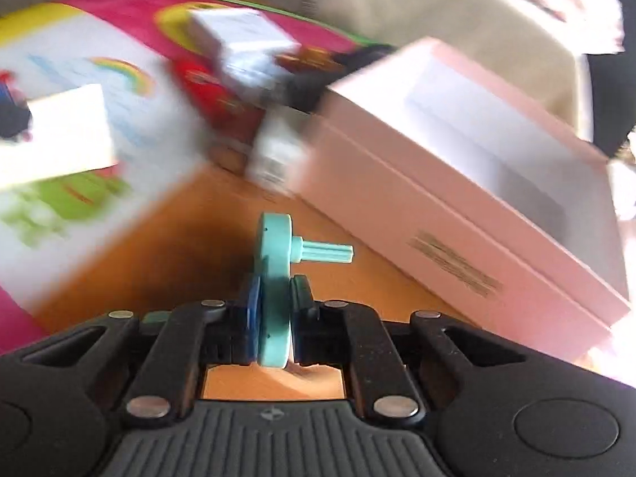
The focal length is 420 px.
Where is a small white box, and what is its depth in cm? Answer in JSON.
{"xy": [220, 31], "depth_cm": 31.5}
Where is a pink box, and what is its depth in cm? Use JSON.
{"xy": [433, 161], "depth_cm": 18.0}
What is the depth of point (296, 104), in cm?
25.1
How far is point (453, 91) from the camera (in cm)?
33.5
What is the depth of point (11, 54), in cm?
25.7
